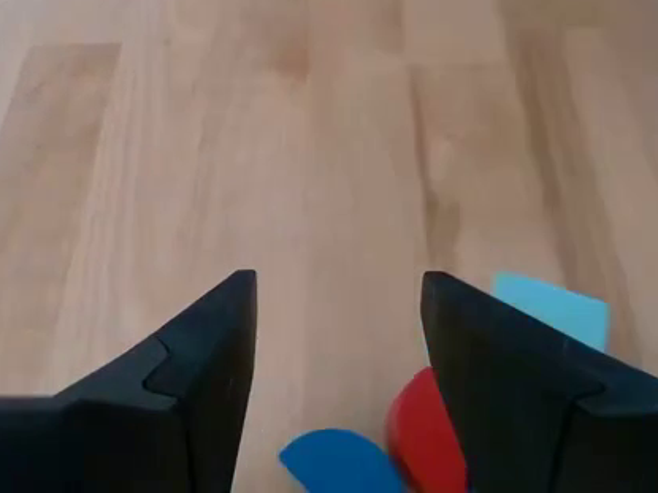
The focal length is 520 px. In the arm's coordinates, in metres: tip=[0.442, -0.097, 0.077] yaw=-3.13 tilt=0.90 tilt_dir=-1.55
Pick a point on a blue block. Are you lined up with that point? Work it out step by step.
Blue block: pixel (333, 460)
Spot straight below the gripper: (325, 386)
Offset right in the picture ~ 0.001 m
Offset up in the picture ~ -0.025 m
Picture right, in the arm's axes = (cos(yaw), sin(yaw)) = (cos(-3.13), sin(-3.13)) = (-1.000, -0.012)
Picture up, in the arm's axes = (-sin(yaw), cos(yaw)) = (0.012, -1.000)
Move = offset right * picture right + offset up * picture up = 0.001 * (-1.000, -0.012) + (-0.025) * (0.012, -1.000) = (-0.001, 0.025) m
Goal = tip + move = (0.442, -0.097) + (-0.001, 0.025) = (0.441, -0.072) m
Length of the move = sqrt((-0.001)**2 + 0.025**2) = 0.025 m
Lined up (within 0.02 m)? 0.025 >= 0.02, so no
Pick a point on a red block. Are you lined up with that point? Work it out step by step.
Red block: pixel (428, 428)
Spot straight below the gripper: (325, 386)
Offset right in the picture ~ 0.027 m
Offset up in the picture ~ -0.017 m
Picture right, in the arm's axes = (cos(yaw), sin(yaw)) = (cos(-3.13), sin(-3.13)) = (-1.000, -0.012)
Picture up, in the arm's axes = (-sin(yaw), cos(yaw)) = (0.012, -1.000)
Move = offset right * picture right + offset up * picture up = 0.027 * (-1.000, -0.012) + (-0.017) * (0.012, -1.000) = (-0.027, 0.017) m
Goal = tip + move = (0.442, -0.097) + (-0.027, 0.017) = (0.415, -0.080) m
Length of the move = sqrt((-0.027)**2 + 0.017**2) = 0.032 m
Lined up (within 0.02 m)? 0.032 >= 0.02, so no
